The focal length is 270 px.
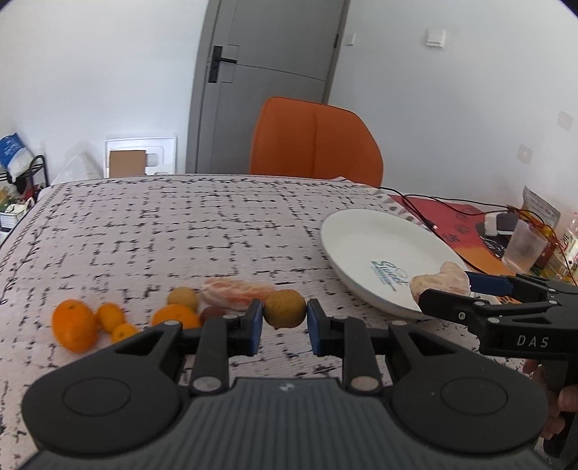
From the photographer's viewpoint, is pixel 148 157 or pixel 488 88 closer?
pixel 488 88

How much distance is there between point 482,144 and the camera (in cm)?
72.2

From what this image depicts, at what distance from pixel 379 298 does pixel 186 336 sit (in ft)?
0.578

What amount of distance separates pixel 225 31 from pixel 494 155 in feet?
4.837

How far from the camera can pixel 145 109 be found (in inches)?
50.14

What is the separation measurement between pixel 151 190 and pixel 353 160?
66.6 cm

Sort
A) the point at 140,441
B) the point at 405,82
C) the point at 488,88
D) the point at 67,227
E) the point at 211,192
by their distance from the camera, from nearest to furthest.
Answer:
the point at 140,441, the point at 67,227, the point at 211,192, the point at 488,88, the point at 405,82

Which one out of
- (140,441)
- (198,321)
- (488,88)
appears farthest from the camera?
(488,88)

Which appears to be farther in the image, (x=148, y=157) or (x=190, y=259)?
(x=148, y=157)

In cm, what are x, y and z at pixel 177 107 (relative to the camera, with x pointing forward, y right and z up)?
(134.2, -64.6, 78.3)

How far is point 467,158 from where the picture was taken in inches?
31.29

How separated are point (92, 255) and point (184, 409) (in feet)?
0.856

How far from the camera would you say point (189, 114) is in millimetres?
1382

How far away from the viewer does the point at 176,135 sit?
1434mm

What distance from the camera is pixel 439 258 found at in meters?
0.330

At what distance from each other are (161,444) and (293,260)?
0.268 meters

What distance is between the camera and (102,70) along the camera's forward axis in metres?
1.030

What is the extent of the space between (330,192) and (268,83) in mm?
1289

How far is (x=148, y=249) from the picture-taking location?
26.2cm

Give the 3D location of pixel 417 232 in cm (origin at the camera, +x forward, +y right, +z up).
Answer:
(35.9, 18.9, 1.4)

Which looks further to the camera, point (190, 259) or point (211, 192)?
point (211, 192)

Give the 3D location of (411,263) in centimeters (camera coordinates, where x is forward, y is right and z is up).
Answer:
(33.5, 16.6, -2.9)

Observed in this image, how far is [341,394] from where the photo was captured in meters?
0.055
